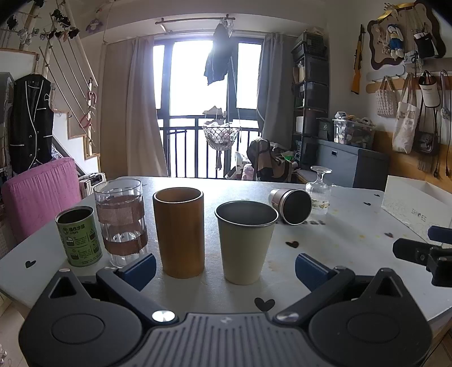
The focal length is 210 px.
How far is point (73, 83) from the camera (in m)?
1.287
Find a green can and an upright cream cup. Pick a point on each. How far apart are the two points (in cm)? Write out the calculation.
Green can: at (79, 237), depth ≈ 27.3 cm
Upright cream cup: at (245, 243), depth ≈ 25.0 cm
Difference in the image plane ≈ 25.5 cm
Depth difference = 27.3 - 25.0 = 2.3 cm
Total distance = √(difference in the image plane² + depth difference²) = √(25.5² + 2.3²) = 25.6 cm
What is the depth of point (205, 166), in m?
2.795
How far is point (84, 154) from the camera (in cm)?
167.1
